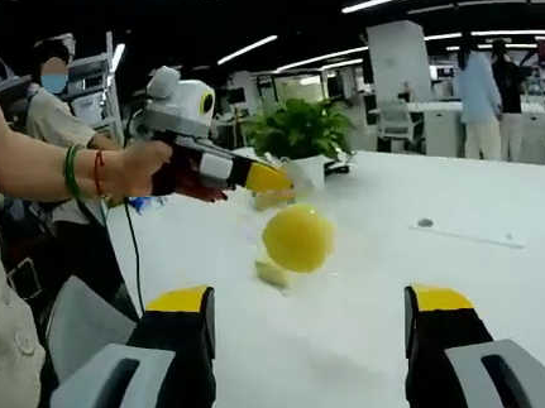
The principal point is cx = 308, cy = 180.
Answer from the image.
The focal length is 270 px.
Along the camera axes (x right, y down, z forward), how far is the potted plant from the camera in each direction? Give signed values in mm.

(-22, -123, 816)

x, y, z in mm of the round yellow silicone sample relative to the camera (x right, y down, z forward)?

(-12, 68, 276)

